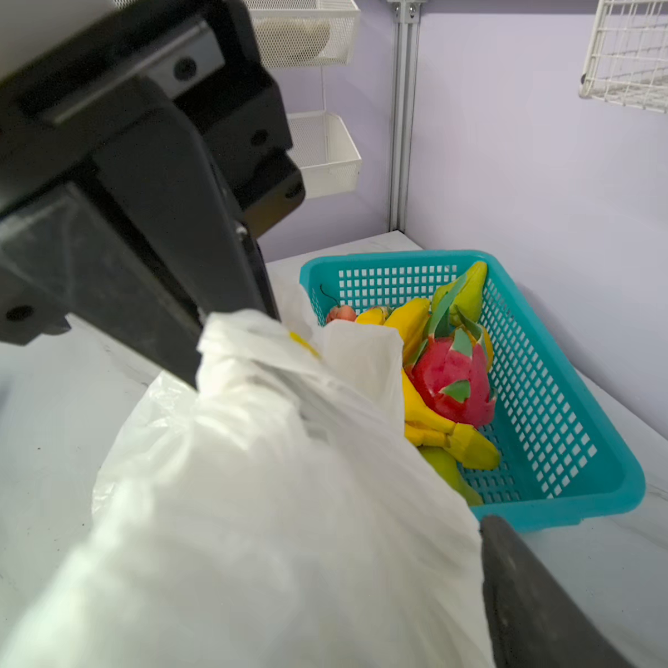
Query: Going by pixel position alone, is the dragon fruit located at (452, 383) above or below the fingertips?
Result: above
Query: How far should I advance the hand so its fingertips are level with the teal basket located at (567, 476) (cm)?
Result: around 17.2 cm
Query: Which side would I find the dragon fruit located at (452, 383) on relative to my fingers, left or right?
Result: right
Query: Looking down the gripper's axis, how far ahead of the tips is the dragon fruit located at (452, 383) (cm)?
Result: around 21.5 cm
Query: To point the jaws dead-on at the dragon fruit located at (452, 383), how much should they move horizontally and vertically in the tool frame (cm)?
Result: right by 8.1 cm, down by 10.9 cm
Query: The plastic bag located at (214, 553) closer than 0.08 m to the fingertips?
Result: yes
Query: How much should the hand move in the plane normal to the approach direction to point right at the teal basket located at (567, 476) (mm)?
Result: right by 179 mm, down by 172 mm
